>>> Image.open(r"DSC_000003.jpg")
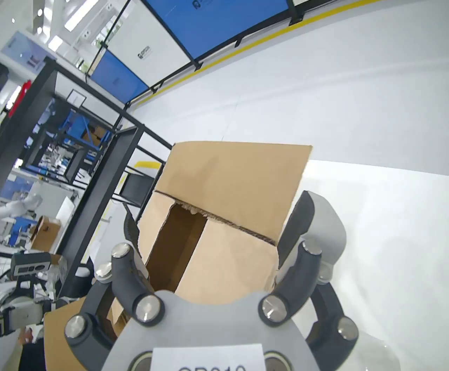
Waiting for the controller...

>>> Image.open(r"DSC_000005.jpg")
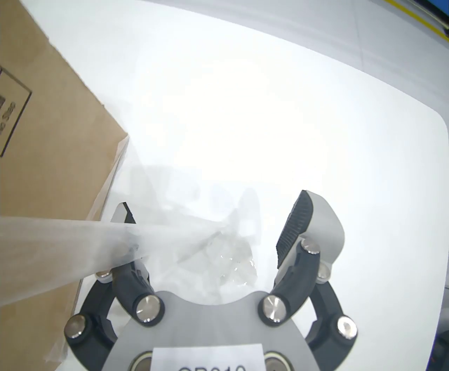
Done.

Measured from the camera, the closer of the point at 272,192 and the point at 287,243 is the point at 287,243.
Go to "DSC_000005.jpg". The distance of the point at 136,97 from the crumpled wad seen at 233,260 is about 0.21 m.
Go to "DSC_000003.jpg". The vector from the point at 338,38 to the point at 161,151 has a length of 1.95 m.
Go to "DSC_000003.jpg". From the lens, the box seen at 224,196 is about 0.25 m away.
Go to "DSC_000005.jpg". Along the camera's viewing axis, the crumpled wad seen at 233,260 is 0.18 m out.
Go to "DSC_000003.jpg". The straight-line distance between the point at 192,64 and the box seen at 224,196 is 3.06 m.
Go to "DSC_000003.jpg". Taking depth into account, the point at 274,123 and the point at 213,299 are 1.27 m apart.
